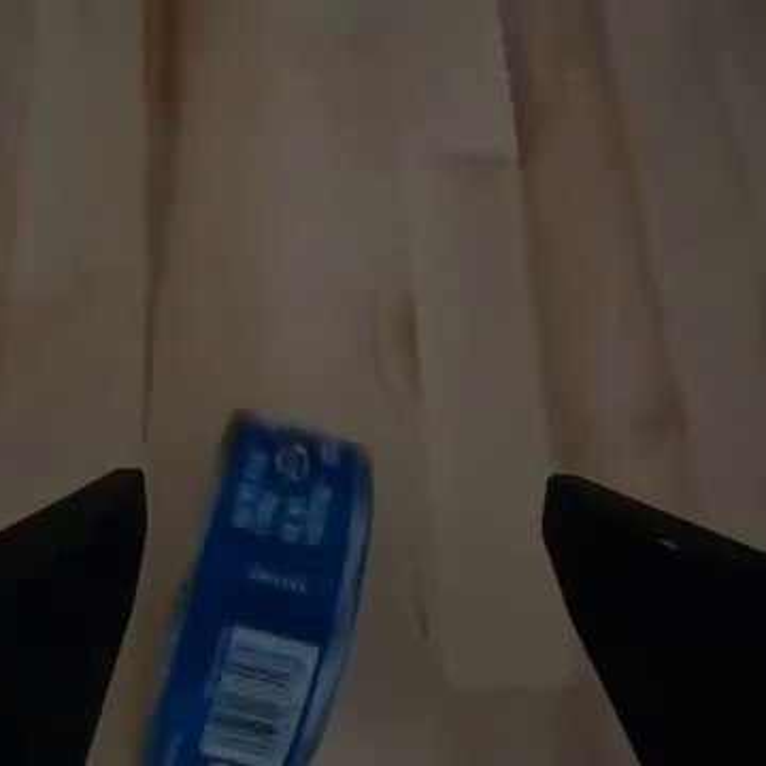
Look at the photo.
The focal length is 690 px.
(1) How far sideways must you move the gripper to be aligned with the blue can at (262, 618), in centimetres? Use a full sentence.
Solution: Centering the tool tip on the blue can at (262, 618) calls for a sideways translation of 1.6 cm left.
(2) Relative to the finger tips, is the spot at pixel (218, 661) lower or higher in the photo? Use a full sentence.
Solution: The spot at pixel (218, 661) is lower in the photo.
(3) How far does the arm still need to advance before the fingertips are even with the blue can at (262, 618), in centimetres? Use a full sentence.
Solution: In the gripper's forward direction, the gap from the tips to the blue can at (262, 618) measures 1.2 cm.
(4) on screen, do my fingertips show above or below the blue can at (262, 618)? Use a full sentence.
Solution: In the photo, the fingertips are above the blue can at (262, 618).
